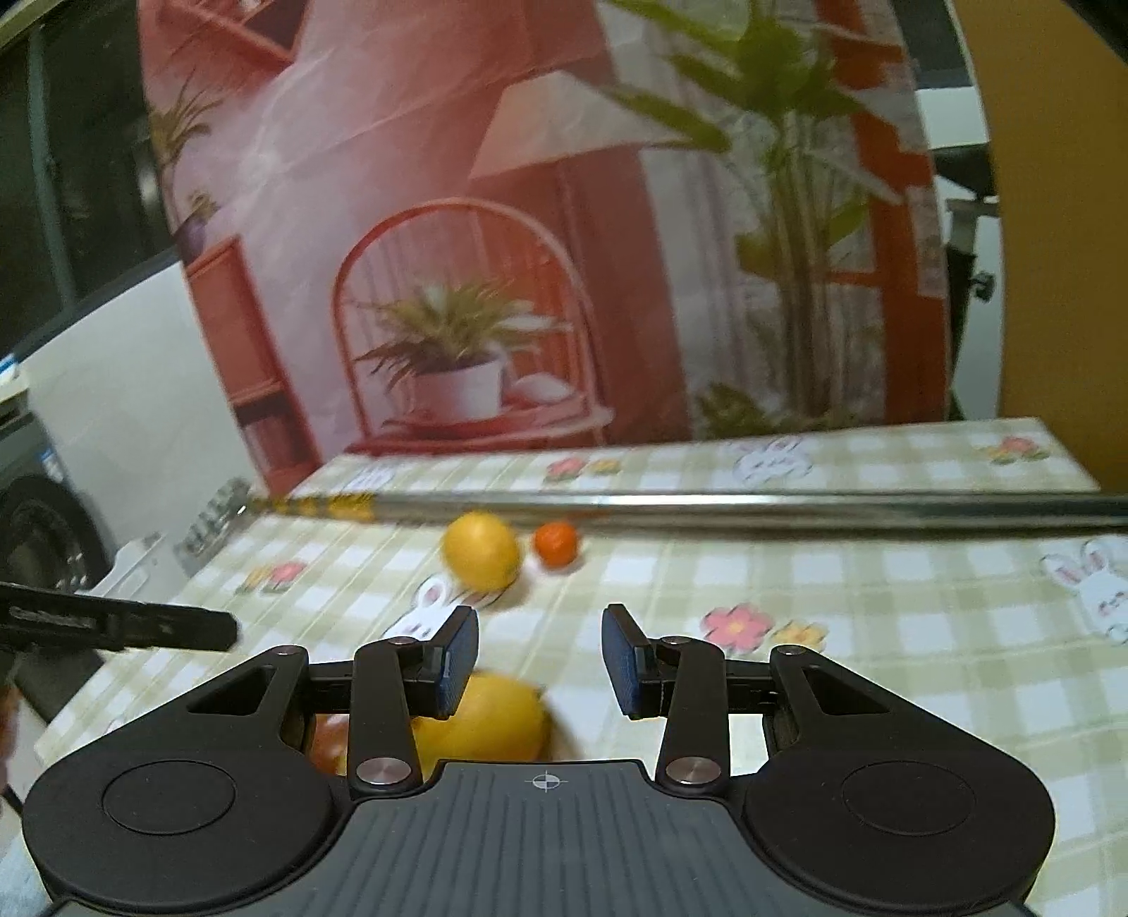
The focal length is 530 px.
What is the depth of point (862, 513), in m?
0.315
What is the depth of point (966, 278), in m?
0.628
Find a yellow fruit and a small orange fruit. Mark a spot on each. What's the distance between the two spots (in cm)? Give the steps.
Yellow fruit: pixel (479, 546), depth ≈ 36.1 cm
Small orange fruit: pixel (558, 539), depth ≈ 38.2 cm
Gap across the image ≈ 5.5 cm
Depth gap = 38.2 − 36.1 = 2.1 cm
Straight-line distance = √(gap across the image² + depth gap²) = √(5.5² + 2.1²) = 5.9 cm
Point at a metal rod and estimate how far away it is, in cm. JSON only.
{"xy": [926, 511], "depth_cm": 29.2}
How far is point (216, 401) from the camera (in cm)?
124.8
